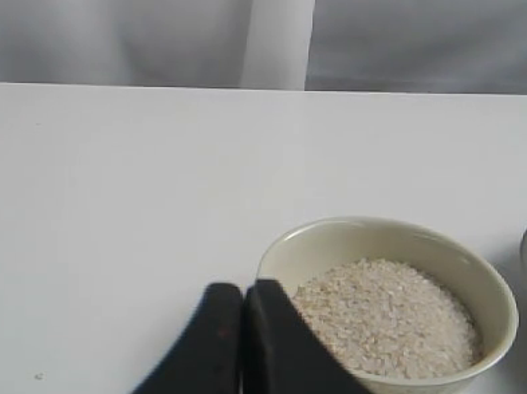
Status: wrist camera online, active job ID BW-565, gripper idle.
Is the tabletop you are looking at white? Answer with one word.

Yes

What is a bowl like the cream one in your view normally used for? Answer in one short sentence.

It is normally used for holding or serving food.

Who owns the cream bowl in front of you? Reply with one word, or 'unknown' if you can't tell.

Unknown

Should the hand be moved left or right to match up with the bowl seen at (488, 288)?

Right.

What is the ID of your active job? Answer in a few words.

Job ID BW-565

